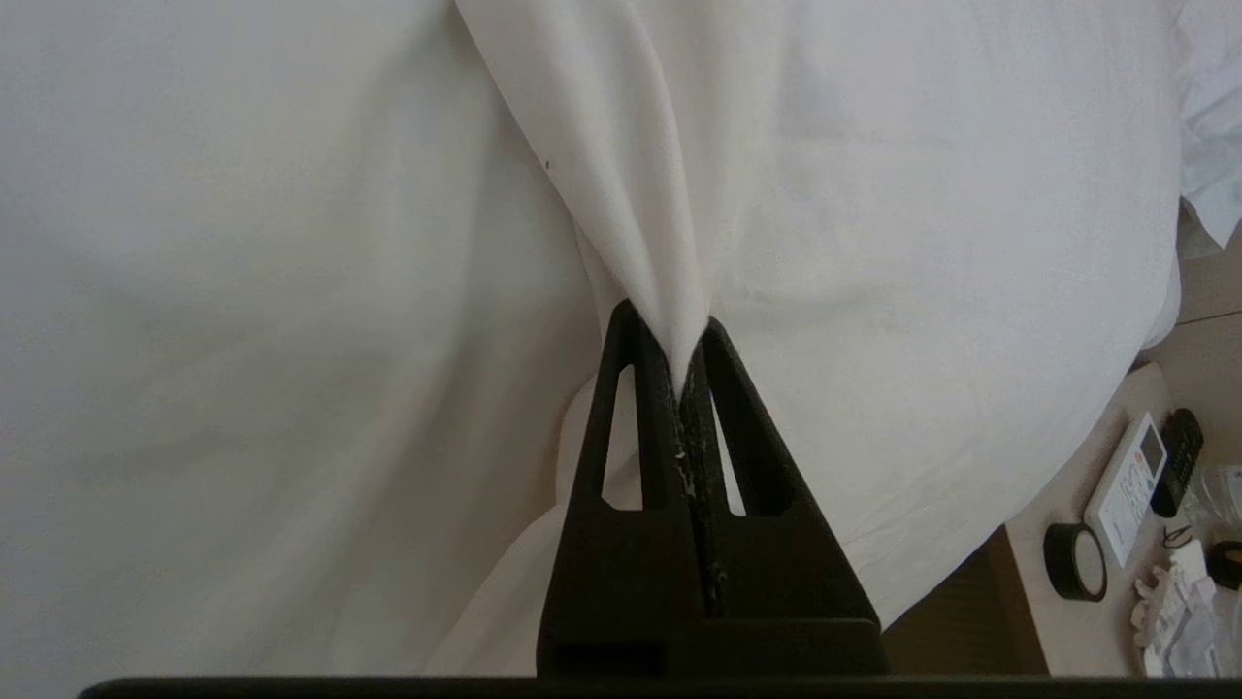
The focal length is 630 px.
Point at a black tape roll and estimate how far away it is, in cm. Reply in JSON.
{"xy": [1071, 545], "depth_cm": 44.9}
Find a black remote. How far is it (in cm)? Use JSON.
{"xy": [1179, 435], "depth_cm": 64.9}
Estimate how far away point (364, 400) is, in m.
0.14
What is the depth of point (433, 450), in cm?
15.0
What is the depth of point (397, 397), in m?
0.15
